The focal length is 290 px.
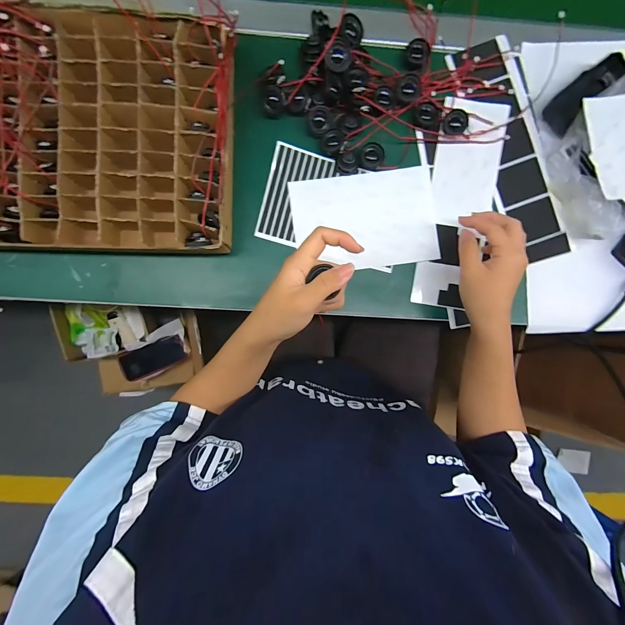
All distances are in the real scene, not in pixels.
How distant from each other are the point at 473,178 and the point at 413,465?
35.3cm

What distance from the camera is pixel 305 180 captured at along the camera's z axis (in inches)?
14.87

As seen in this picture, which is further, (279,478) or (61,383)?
(61,383)

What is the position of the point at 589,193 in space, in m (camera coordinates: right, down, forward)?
(0.328, -0.142, 0.350)

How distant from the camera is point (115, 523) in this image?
7.85 inches

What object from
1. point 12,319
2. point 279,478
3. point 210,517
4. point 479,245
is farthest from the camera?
point 12,319

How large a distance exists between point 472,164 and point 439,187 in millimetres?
51

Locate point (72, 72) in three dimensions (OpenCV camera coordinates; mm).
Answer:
(-273, -273, 335)

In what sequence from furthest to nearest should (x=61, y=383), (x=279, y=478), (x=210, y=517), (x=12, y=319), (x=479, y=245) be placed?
(x=61, y=383), (x=12, y=319), (x=479, y=245), (x=279, y=478), (x=210, y=517)

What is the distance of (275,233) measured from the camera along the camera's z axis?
376 millimetres

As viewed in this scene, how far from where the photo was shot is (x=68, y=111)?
0.335 m

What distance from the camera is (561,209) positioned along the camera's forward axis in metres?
0.374

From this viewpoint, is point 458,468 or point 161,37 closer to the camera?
point 458,468

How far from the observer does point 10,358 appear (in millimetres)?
1257

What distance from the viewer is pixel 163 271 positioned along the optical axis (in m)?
0.378

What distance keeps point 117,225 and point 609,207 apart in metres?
0.578

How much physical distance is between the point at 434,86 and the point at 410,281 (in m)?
0.245

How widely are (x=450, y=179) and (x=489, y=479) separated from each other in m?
0.345

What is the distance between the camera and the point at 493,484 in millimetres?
266

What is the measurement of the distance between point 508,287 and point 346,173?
0.232 metres

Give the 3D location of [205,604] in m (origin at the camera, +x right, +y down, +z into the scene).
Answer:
(-0.059, 0.161, 0.162)

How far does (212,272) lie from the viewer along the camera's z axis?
371mm

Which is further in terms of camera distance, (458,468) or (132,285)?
(132,285)
